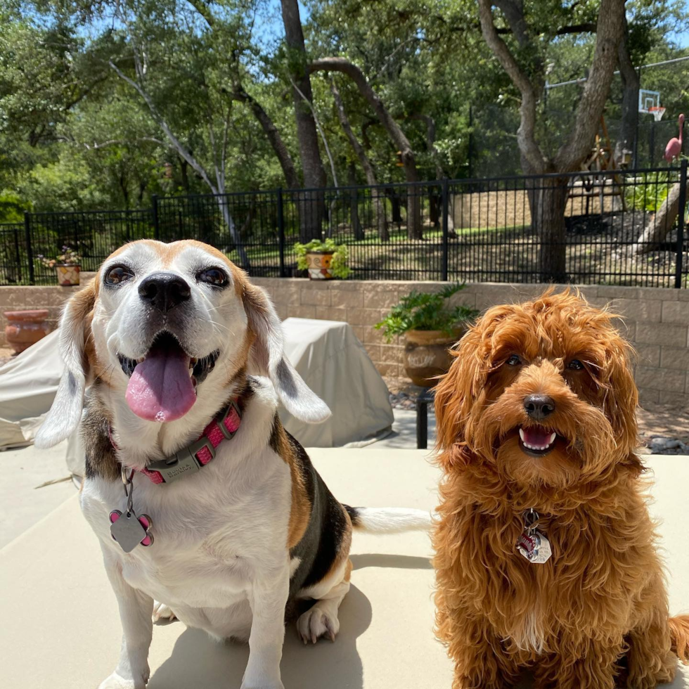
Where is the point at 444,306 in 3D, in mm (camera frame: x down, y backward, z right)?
(-586, -9547, 1561)

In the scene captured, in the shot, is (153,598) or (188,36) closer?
(153,598)

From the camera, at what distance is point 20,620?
240 centimetres

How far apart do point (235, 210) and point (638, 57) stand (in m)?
15.2

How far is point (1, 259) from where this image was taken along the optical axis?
15.4 metres

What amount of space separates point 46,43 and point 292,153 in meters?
14.9

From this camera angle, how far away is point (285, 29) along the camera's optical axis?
48.3ft

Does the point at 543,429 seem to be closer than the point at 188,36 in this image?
Yes

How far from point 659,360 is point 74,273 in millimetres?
11403

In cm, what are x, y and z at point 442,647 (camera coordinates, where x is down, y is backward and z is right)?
(109, -220, 35)

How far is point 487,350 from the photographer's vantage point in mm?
1637

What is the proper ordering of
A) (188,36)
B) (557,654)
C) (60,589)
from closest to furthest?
1. (557,654)
2. (60,589)
3. (188,36)

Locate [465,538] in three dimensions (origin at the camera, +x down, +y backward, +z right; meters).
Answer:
(0.55, -1.74, 0.34)

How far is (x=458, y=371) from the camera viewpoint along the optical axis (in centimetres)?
174

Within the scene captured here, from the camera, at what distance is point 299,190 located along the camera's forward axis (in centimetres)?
1113

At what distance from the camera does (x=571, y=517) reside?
5.33ft

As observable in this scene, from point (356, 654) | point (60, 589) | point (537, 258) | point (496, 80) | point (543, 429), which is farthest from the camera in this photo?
point (496, 80)

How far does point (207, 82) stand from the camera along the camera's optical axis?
16547mm

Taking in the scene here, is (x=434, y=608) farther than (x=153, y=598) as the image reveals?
Yes

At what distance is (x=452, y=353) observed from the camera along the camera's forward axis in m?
1.98

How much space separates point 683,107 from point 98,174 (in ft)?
97.1

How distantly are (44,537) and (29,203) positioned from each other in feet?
79.9

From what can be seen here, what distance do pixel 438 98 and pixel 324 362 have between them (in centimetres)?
2198
